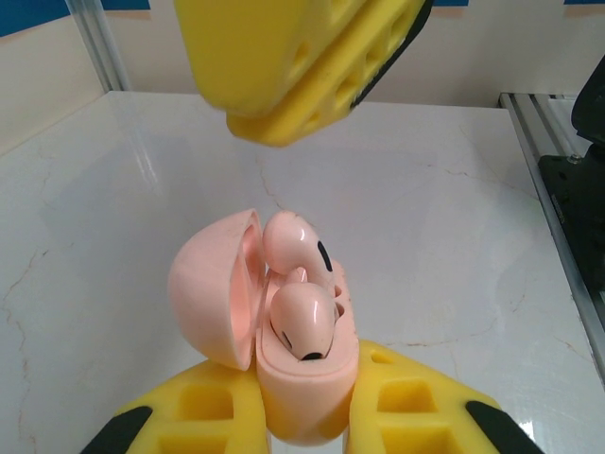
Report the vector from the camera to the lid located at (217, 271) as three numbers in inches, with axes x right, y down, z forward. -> [-0.6, 0.3, 2.8]
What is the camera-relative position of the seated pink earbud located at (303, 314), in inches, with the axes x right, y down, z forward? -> [0.0, 0.7, 2.9]
